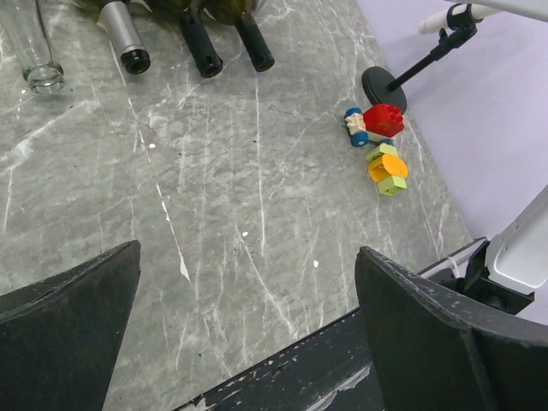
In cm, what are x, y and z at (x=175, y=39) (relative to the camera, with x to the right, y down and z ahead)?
(-12.9, -21.6, 47.8)

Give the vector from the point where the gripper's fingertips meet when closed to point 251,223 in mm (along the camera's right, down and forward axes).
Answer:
(-16, 3, 292)

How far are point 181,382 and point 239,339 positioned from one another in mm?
71

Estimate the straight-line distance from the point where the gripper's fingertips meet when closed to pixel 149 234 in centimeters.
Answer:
24.3

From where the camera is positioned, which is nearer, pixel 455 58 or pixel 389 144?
pixel 389 144

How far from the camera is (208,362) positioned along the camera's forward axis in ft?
1.150

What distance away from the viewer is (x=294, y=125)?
55.3 cm

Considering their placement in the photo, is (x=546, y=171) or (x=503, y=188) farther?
(x=503, y=188)

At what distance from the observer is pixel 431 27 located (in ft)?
2.207

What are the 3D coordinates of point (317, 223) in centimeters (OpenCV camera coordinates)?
(5.8, 2.5, 50.5)

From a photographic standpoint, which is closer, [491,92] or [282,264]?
[282,264]

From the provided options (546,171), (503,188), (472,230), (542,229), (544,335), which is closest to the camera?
(544,335)

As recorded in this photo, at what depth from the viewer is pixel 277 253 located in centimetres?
44.8

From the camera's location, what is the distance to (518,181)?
2.303ft

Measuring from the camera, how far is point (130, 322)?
32.3 cm

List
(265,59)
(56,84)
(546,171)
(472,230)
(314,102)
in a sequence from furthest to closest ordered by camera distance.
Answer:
(472,230) > (546,171) > (314,102) > (265,59) > (56,84)

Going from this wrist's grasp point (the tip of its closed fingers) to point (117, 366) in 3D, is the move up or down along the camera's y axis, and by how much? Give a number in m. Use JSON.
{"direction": "down", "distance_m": 0.117}

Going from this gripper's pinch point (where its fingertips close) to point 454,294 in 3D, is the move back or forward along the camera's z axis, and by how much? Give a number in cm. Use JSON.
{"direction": "back", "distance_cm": 5.1}

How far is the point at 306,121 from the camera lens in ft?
1.888

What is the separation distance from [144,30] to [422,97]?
1.962 feet

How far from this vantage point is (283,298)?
42.8cm

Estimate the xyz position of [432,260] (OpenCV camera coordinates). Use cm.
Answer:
(26.9, 9.4, 63.3)

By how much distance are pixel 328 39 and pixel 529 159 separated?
0.430 meters

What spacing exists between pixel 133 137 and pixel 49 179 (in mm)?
97

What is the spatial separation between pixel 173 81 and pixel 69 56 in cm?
11.5

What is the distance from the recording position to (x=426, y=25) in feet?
2.242

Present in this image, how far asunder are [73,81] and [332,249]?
367mm
